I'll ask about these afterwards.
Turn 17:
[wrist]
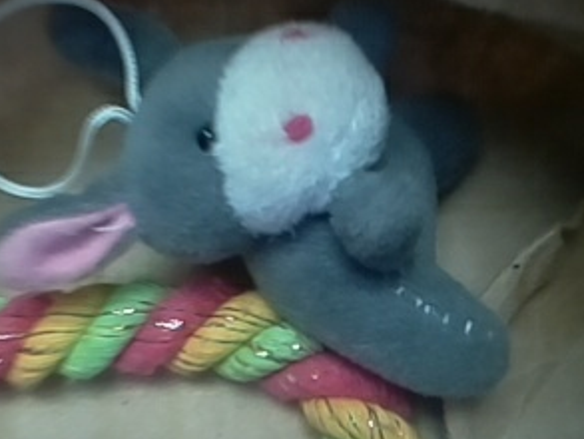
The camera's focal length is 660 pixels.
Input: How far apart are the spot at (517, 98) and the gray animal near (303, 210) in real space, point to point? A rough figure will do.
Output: Approximately 6 centimeters.
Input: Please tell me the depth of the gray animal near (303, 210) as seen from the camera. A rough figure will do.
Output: Approximately 9 centimeters.
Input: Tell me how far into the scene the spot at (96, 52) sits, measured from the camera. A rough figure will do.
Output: Approximately 12 centimeters.
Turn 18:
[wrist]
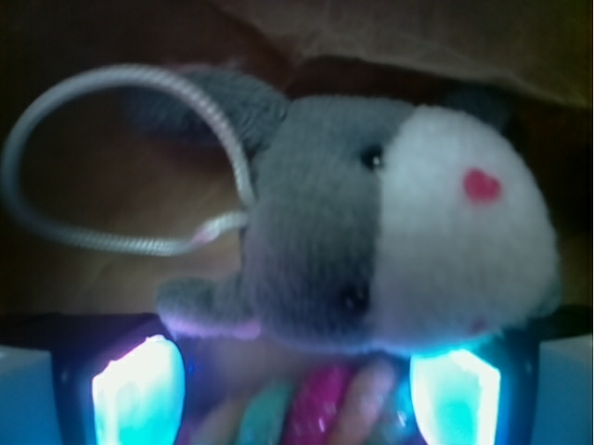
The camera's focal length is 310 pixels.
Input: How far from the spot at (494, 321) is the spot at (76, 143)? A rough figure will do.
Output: Approximately 11 centimeters.
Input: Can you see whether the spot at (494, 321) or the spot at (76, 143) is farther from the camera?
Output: The spot at (76, 143).
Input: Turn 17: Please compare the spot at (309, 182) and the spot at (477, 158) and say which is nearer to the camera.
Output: The spot at (309, 182).
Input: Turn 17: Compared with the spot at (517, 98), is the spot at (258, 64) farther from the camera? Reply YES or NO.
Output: NO.
